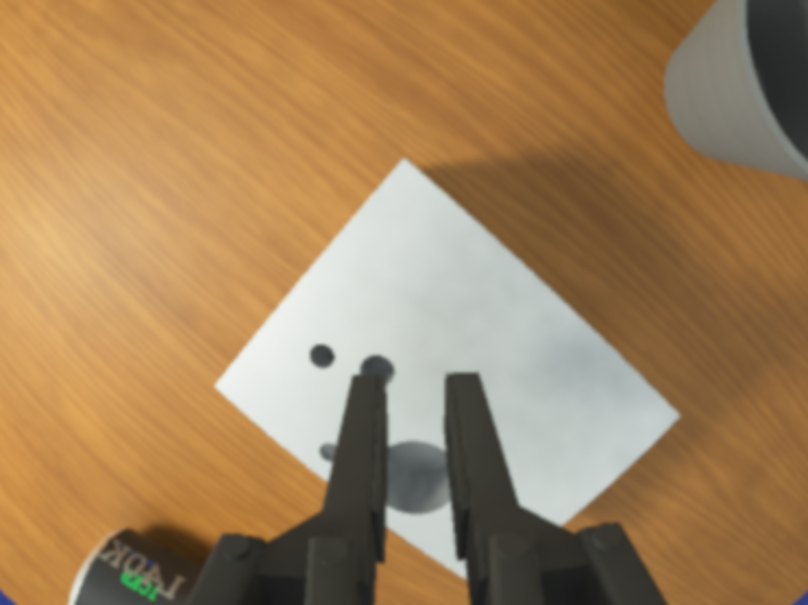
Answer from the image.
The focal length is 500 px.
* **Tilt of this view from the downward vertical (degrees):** 14
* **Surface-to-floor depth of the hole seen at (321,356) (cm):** 1.6
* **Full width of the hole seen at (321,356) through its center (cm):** 0.8
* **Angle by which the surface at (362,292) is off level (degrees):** 0
